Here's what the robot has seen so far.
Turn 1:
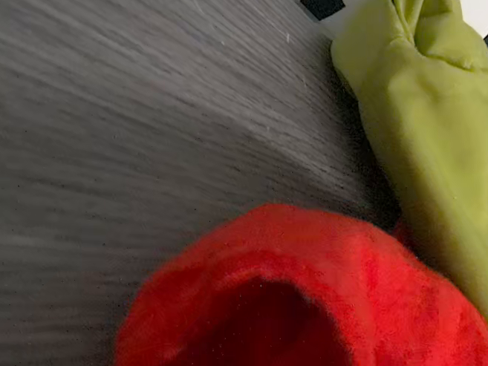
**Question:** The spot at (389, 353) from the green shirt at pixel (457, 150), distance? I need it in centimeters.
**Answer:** 9.8 centimetres

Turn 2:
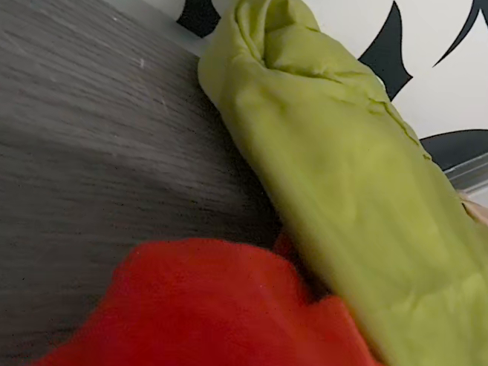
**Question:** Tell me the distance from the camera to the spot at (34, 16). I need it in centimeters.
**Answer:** 19.1 centimetres

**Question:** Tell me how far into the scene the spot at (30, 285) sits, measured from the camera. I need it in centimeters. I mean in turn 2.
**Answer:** 15.5 centimetres

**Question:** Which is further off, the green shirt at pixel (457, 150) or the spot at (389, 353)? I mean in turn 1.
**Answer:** The green shirt at pixel (457, 150)

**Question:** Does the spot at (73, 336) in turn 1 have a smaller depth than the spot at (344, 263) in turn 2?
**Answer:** Yes

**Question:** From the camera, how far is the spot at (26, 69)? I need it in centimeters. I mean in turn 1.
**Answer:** 11.1 centimetres

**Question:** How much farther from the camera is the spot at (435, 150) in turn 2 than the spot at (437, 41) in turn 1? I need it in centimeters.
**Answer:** 35.3 centimetres

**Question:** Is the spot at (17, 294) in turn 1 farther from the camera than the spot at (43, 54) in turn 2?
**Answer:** No

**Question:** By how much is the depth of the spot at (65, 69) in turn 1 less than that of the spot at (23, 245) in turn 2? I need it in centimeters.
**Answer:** 4.0 centimetres

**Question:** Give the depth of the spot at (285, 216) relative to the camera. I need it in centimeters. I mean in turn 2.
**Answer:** 19.2 centimetres

